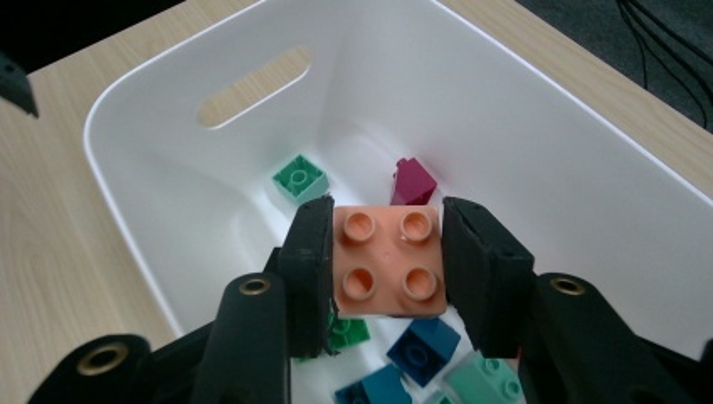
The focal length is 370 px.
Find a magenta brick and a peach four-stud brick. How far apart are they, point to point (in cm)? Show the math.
Magenta brick: at (412, 182), depth: about 27.2 cm
Peach four-stud brick: at (387, 270), depth: about 9.8 cm
Offset across the image: about 4.7 cm
Depth offset = 27.2 - 9.8 = 17.4 cm
Straight-line distance = sqrt(offset across the image^2 + depth offset^2) = sqrt(4.7^2 + 17.4^2) = 18.0 cm
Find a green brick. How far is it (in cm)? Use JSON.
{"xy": [300, 179], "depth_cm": 29.5}
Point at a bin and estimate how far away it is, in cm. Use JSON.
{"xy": [158, 159], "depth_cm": 21.0}
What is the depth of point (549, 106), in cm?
17.3
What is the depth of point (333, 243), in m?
0.097
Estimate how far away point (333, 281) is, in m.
0.095
